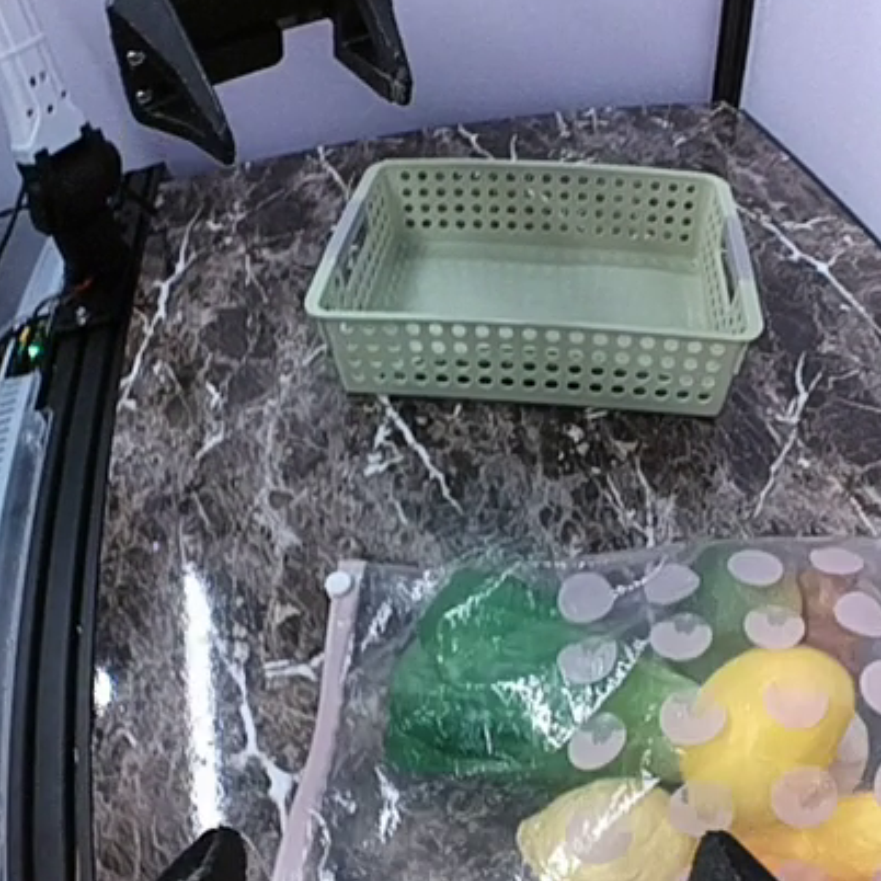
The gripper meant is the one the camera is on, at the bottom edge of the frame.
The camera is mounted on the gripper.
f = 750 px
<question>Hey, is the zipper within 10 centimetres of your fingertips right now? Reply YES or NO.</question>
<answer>NO.</answer>
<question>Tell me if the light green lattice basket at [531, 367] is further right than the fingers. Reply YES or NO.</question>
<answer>YES.</answer>
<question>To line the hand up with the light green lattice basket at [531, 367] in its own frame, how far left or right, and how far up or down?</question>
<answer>Right 4.1 centimetres, down 4.8 centimetres.</answer>
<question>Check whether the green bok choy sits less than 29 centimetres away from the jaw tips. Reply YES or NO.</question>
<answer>YES.</answer>
